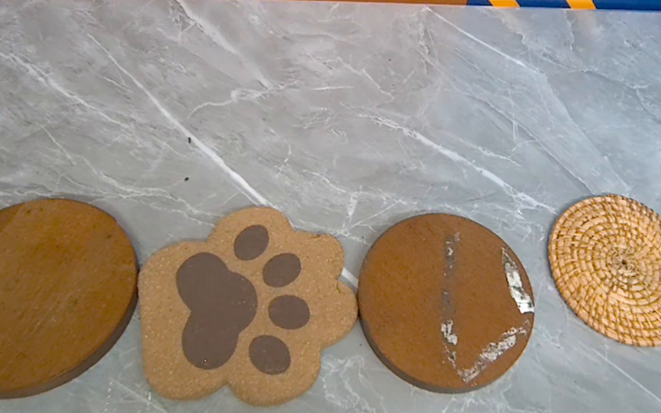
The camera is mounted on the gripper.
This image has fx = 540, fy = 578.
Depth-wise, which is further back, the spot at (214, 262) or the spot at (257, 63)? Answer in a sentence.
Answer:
As for the spot at (214, 262) and the spot at (257, 63), the farther away is the spot at (257, 63).
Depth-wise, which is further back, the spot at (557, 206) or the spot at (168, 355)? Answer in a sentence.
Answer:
As for the spot at (557, 206) and the spot at (168, 355), the farther away is the spot at (557, 206).
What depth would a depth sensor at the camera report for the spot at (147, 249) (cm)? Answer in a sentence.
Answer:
From the lens, the spot at (147, 249) is about 35.4 cm away.
